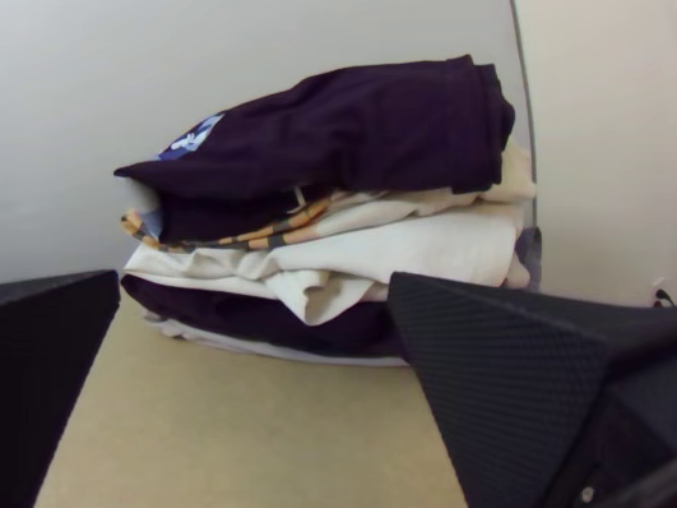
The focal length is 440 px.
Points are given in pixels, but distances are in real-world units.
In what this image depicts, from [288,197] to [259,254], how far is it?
0.170ft

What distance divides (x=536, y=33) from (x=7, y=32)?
0.92 m

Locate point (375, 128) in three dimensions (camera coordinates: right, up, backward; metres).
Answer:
(0.025, 0.078, -0.270)

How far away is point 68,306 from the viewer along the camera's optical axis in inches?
2.99

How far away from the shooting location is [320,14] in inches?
23.50

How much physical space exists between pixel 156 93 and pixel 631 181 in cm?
79.8

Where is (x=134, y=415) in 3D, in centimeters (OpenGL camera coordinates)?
(-14.7, -13.0, -29.3)

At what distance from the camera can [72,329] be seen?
78 mm

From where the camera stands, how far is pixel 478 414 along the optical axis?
0.08m

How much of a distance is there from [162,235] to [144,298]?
0.07 metres

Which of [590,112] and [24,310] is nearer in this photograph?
[24,310]

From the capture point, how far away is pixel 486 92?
25.7 centimetres

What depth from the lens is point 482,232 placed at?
0.27 metres

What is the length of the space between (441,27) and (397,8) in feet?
0.28

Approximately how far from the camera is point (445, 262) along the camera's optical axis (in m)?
0.28

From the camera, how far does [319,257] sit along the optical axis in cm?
29.7

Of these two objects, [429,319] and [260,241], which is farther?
[260,241]

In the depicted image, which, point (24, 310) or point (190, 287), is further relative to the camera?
point (190, 287)

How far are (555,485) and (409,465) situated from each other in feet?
0.66

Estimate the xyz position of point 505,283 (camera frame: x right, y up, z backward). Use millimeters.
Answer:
(114, -24, -285)

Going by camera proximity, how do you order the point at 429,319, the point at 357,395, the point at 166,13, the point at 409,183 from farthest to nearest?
the point at 166,13, the point at 357,395, the point at 409,183, the point at 429,319

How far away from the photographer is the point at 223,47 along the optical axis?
57.8 cm

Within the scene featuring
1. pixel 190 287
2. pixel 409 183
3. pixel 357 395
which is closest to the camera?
pixel 409 183
